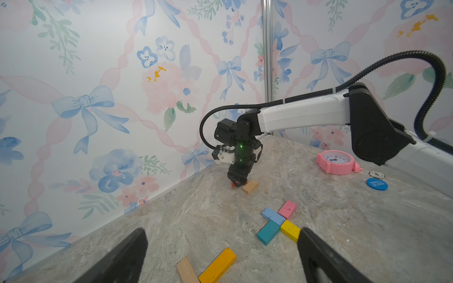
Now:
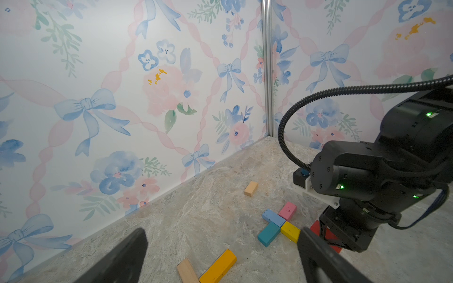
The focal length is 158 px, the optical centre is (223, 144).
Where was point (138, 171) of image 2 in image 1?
[137, 169]
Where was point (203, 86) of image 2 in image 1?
[203, 84]
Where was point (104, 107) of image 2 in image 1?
[103, 105]
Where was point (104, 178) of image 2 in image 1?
[103, 176]
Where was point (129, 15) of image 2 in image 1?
[128, 11]
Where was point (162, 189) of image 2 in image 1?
[161, 187]
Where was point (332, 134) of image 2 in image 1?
[332, 132]
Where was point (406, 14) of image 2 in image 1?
[409, 11]
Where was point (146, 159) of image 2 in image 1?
[145, 157]
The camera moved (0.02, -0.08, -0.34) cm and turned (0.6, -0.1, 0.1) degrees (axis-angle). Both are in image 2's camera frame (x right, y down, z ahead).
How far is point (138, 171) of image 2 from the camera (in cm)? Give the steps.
In image 1: (137, 169)
Lens distortion: small
Without the rotation = (137, 169) rotated by (-0.6, 0.1, -0.1) degrees = (137, 171)
Disparity in x = 137 - 138 = -1 px, too small to triangulate
Depth by eye ~ 59.2 cm
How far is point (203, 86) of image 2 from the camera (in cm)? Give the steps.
In image 1: (203, 84)
Lens distortion: small
Without the rotation = (203, 84) rotated by (-0.6, 0.1, -0.1) degrees = (203, 86)
Disparity in x = 203 - 203 = 0 px, too small to triangulate
Depth by eye ~ 68.7 cm
